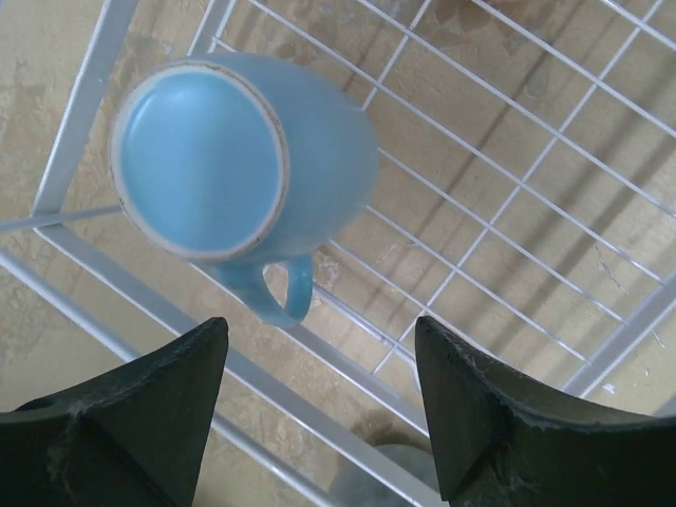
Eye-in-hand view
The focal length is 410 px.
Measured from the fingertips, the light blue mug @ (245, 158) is 6.6cm away.
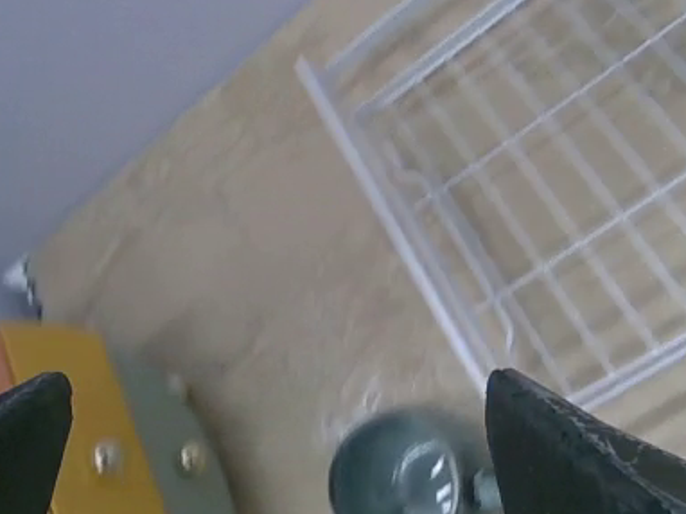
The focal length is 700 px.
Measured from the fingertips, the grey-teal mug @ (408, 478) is 29.3cm away.
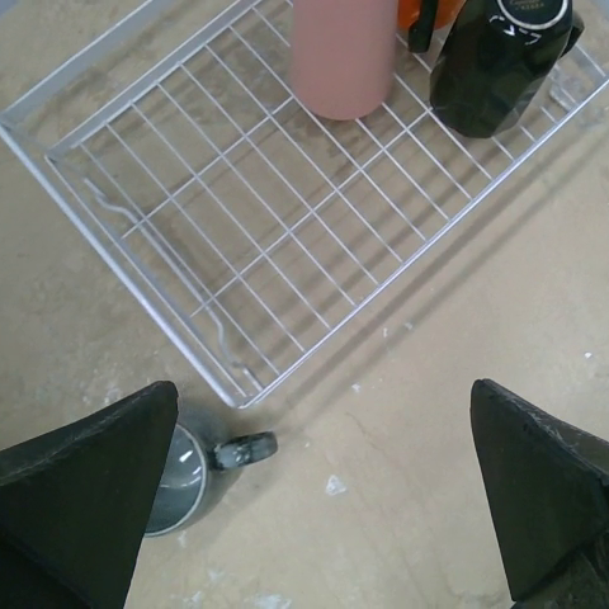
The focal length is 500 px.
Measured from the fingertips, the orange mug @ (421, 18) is 33.8cm away.
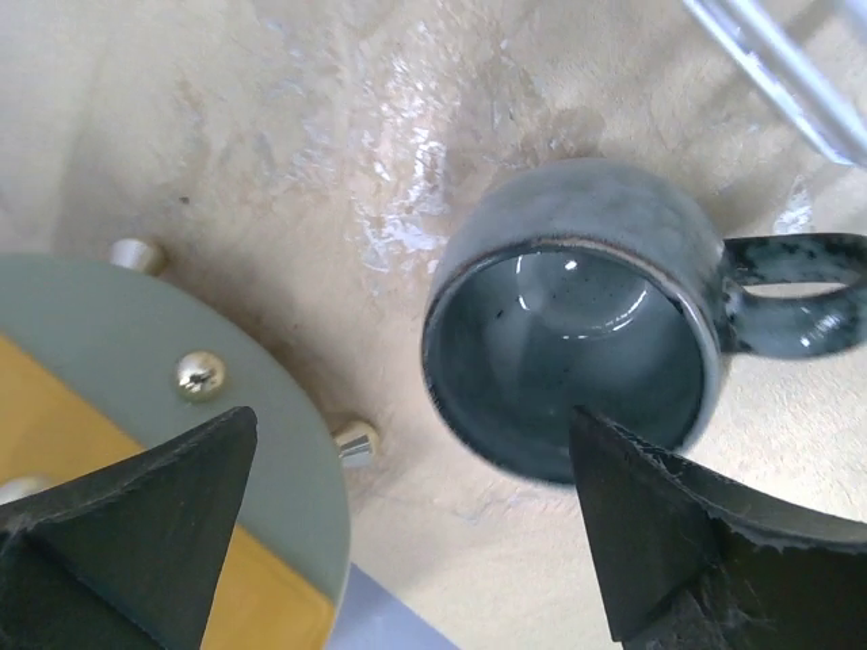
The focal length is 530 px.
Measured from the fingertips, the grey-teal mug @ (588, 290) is 10.4cm away.
